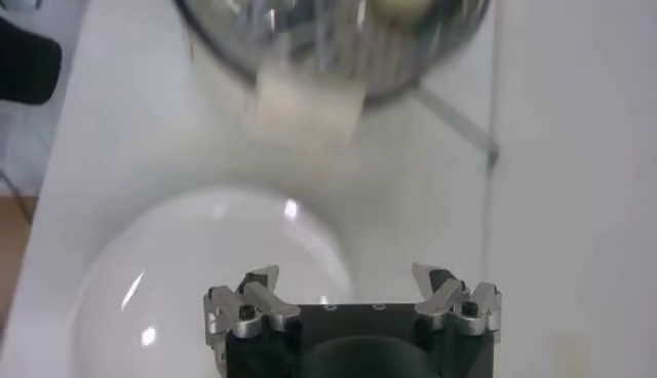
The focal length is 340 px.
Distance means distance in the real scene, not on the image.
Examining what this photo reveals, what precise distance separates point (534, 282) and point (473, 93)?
32.4 centimetres

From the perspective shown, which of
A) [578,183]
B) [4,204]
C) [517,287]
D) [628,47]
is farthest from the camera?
[4,204]

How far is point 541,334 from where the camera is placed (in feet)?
1.791

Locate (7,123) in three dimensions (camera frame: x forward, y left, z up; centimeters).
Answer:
(78.8, 75.6, 16.1)

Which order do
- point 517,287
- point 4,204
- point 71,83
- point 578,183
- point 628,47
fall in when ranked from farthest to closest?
point 4,204 > point 628,47 > point 578,183 > point 517,287 > point 71,83

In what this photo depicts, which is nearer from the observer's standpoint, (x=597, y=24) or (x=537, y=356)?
(x=537, y=356)

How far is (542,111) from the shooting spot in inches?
23.29

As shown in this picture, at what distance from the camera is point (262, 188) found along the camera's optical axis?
1.437ft

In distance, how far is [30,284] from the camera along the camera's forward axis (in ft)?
1.158

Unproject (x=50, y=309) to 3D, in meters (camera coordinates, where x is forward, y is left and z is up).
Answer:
(0.355, 0.297, -0.123)

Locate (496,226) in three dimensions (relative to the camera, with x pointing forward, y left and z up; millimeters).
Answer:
(536, -259, -53)

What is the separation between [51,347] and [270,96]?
13.89 inches

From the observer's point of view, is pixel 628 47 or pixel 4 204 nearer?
pixel 628 47

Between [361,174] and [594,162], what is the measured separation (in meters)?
0.456

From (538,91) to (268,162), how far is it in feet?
1.608

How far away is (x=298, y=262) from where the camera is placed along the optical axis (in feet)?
1.410

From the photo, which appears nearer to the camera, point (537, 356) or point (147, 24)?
point (147, 24)

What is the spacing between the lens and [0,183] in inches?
30.71

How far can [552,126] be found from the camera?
593mm

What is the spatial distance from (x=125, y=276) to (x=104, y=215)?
0.246 feet

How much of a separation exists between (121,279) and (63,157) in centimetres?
15.2

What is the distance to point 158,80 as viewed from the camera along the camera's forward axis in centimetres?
41.5

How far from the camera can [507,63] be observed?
577 millimetres
